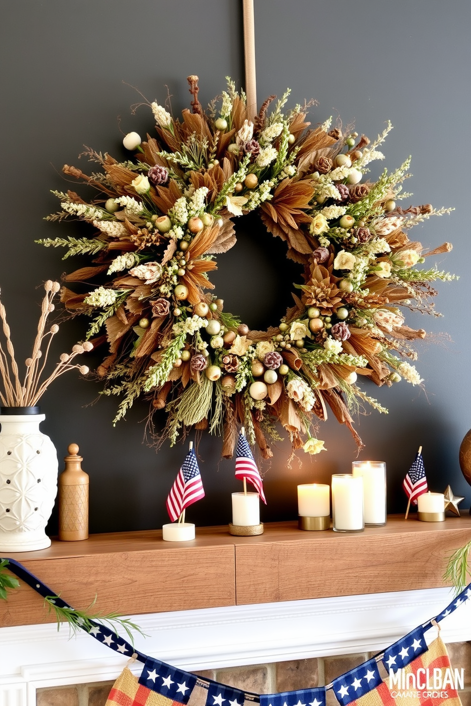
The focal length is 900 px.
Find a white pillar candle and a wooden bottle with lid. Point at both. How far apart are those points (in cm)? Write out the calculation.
White pillar candle: pixel (373, 489), depth ≈ 161.4 cm
Wooden bottle with lid: pixel (72, 498), depth ≈ 150.2 cm
Difference in the image plane ≈ 52.0 cm
Depth difference = 161.4 - 150.2 = 11.2 cm
Total distance = √(difference in the image plane² + depth difference²) = √(52.0² + 11.2²) = 53.2 cm
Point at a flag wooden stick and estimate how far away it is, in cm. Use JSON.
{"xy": [409, 503], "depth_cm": 166.1}
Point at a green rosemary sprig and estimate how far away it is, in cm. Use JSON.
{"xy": [74, 245], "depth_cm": 158.0}
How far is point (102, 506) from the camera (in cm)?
159.2
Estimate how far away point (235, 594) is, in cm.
146.9
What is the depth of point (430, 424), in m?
1.770
